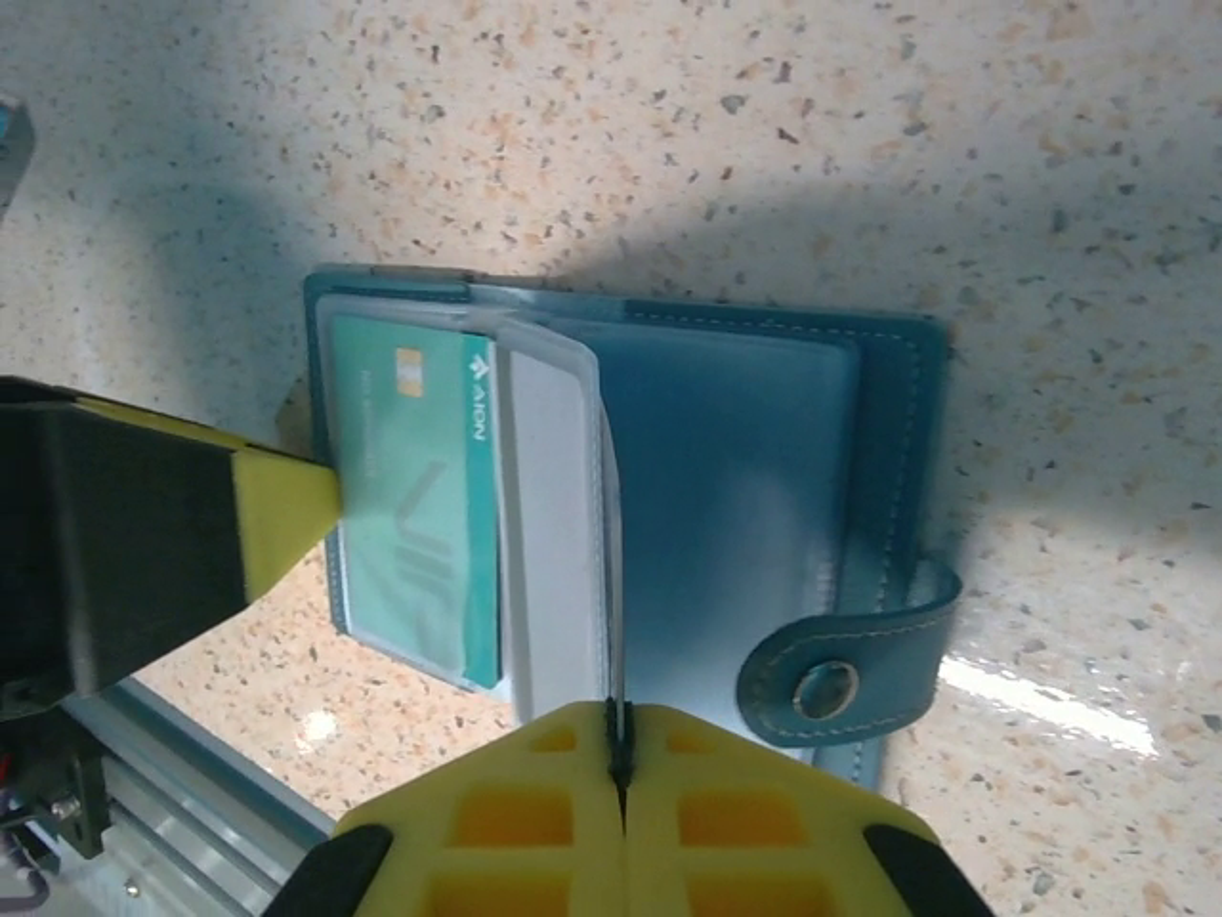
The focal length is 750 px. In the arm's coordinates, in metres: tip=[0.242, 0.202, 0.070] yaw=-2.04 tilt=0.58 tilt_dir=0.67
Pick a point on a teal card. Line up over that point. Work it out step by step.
Teal card: at (409, 386)
Where the gripper would land: (771, 595)
Error right in the picture ~ -0.086 m
Error up in the picture ~ 0.034 m
Picture right, in the arm's axes = (cos(yaw), sin(yaw)) = (cos(-2.04), sin(-2.04)) = (-0.452, -0.892)
Picture up, in the arm's axes = (-sin(yaw), cos(yaw)) = (0.892, -0.452)
Move = error right * picture right + error up * picture up = -0.086 * (-0.452, -0.892) + 0.034 * (0.892, -0.452) = (0.069, 0.061) m
Goal = tip + move = (0.242, 0.202) + (0.069, 0.061) = (0.311, 0.263) m
Length of the move = sqrt(0.069**2 + 0.061**2) = 0.092 m
Already lined up (within 0.02 m)? 0.092 >= 0.02, so no
